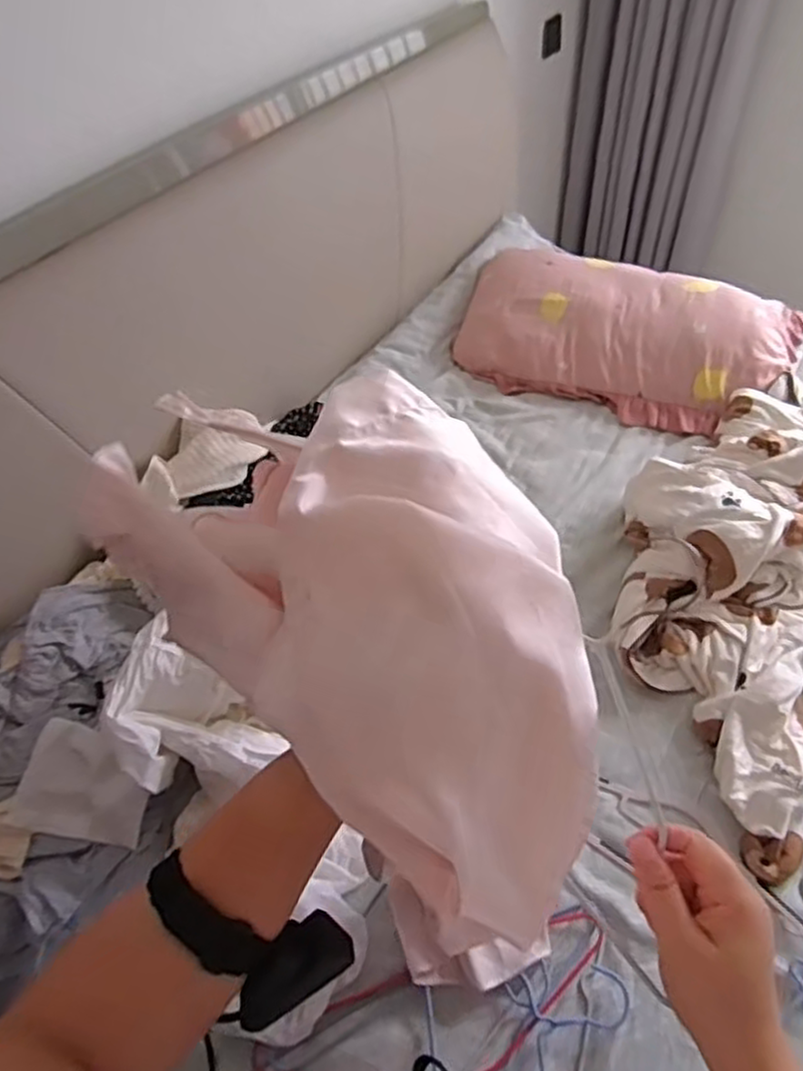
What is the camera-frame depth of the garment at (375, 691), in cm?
39.3
